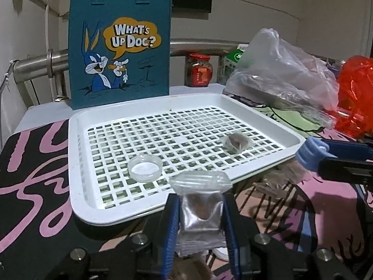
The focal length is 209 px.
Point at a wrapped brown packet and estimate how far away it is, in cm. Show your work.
Pixel: (236, 143)
Opposite edges: (225, 149), (247, 136)
Size in the image = √((247 − 225)² + (149 − 136)²) = 26 px
Actual size ≈ 3.6 cm
Depth = focal length × actual size ÷ size in the image = 209 × 3.6 ÷ 26 = 28.9 cm
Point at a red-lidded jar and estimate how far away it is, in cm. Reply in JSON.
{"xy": [199, 71], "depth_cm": 60.3}
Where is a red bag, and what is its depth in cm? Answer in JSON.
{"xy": [367, 96], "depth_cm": 36.7}
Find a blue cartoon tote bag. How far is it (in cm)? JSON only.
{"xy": [121, 45], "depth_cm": 43.6}
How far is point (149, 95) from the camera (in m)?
0.518
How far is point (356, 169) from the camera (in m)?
0.123
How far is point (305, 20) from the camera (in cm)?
208.1
